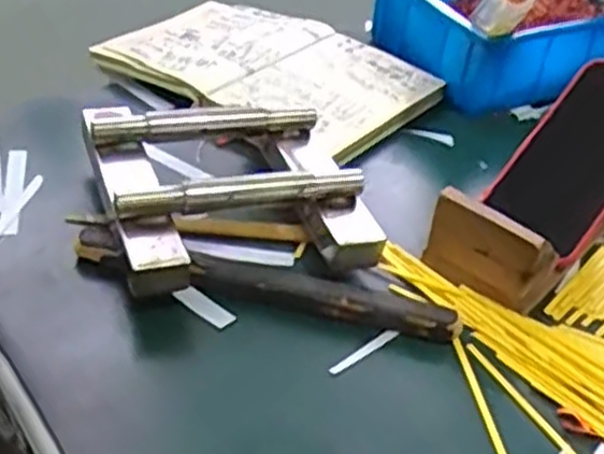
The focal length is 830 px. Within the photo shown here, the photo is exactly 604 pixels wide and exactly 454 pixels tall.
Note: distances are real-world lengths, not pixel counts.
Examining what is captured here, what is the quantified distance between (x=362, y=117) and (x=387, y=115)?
0.025 meters

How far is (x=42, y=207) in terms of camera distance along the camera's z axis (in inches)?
24.29

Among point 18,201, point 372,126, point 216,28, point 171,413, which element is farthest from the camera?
point 216,28

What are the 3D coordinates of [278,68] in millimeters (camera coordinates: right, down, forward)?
(-22, -151, 791)

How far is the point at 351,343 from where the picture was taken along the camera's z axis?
0.534m

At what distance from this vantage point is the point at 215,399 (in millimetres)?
507

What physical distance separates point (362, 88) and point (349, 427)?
375 mm

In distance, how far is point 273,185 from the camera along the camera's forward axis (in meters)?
0.575

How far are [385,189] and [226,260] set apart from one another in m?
0.187

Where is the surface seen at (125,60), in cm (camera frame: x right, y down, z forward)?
(-16.3, -15.3, 76.0)

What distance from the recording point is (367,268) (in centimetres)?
58.4

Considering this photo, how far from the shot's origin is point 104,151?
0.606 m

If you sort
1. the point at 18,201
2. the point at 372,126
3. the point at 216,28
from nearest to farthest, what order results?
the point at 18,201
the point at 372,126
the point at 216,28

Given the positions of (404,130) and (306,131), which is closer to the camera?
(306,131)

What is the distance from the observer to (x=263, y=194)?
0.577m

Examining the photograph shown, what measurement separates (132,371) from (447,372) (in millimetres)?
200

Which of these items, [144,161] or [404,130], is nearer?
[144,161]

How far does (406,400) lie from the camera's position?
1.692ft

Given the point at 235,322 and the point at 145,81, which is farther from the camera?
the point at 145,81

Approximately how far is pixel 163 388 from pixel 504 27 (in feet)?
1.445

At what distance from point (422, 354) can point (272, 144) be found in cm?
22.0

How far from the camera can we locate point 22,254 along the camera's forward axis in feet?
1.869

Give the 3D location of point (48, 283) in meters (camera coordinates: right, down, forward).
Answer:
(-0.171, 0.038, 0.552)
